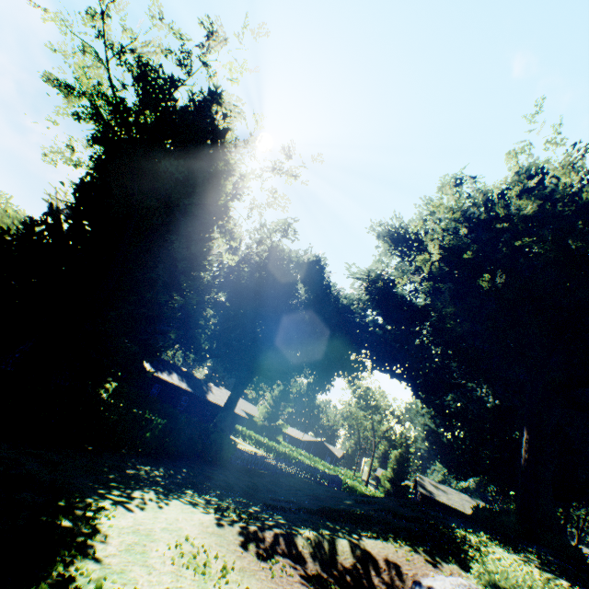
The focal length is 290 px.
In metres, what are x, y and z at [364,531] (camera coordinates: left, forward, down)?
(-2.67, 11.19, 9.00)

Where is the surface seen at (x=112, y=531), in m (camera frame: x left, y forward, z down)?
(3.69, 5.98, 4.82)

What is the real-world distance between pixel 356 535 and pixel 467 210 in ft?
94.1

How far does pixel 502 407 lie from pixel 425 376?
7.59m

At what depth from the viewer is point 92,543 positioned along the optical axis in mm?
5324

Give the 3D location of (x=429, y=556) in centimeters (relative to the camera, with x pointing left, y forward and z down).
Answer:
(-465, 1015, 902)

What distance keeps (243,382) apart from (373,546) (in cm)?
3069

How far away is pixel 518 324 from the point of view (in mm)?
19234

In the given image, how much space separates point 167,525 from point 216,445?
1597 cm

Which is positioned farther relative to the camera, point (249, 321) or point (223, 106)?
point (249, 321)

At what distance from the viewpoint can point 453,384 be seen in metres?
25.2

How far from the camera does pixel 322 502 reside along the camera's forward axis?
55.0ft

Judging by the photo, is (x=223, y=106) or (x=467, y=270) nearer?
(x=223, y=106)

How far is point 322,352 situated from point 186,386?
18.3 m

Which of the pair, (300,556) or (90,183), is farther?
(90,183)

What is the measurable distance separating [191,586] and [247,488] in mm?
14946

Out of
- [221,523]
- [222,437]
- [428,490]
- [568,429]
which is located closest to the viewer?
[221,523]

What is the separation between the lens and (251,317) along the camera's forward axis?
37312mm

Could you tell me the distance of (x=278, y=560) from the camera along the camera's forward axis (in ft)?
25.1

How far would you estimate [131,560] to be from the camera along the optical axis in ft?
16.9

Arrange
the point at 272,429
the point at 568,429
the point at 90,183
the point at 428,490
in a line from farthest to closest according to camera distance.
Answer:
the point at 272,429
the point at 428,490
the point at 568,429
the point at 90,183

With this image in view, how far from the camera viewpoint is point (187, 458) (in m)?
18.2

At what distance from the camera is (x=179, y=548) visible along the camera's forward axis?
6121 mm
